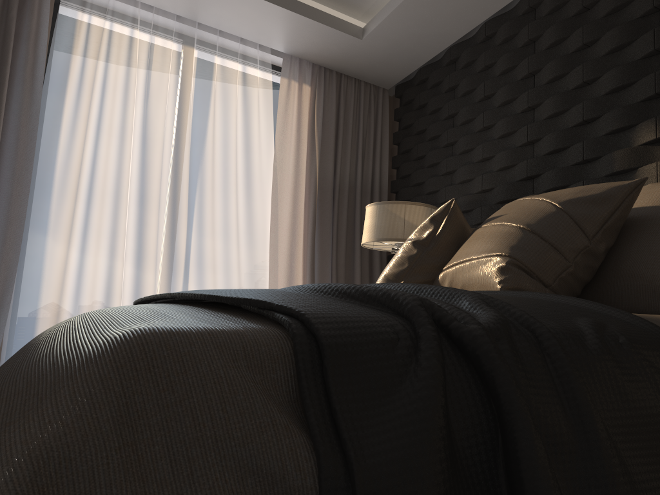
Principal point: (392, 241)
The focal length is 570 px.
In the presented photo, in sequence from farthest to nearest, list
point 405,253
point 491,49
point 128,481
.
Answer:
point 491,49 > point 405,253 > point 128,481

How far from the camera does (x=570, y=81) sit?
9.52 feet

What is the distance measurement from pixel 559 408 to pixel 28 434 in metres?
0.49

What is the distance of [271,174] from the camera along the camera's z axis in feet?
13.4

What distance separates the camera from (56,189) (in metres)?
3.23

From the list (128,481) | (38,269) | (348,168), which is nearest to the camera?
(128,481)

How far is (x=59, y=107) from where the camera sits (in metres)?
3.27

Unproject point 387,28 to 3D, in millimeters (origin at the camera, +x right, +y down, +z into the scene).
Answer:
(-29, -1413, 3746)

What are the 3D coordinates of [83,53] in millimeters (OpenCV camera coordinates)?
(-1843, -1127, 3385)

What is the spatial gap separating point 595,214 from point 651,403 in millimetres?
972

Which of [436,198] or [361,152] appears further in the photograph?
[361,152]

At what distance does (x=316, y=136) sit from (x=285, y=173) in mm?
385

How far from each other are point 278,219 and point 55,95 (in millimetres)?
1525

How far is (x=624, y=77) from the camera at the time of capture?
258cm

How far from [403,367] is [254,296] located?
221 mm

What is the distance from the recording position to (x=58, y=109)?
3.27m

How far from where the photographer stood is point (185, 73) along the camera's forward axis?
12.2 feet

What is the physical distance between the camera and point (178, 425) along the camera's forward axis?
17.7 inches

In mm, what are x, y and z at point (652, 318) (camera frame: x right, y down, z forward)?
(499, 147, 1087)

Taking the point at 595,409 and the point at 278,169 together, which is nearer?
the point at 595,409

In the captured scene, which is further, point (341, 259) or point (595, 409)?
point (341, 259)

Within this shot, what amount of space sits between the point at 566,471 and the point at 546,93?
2759 mm

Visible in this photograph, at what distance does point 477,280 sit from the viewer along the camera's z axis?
5.31 feet
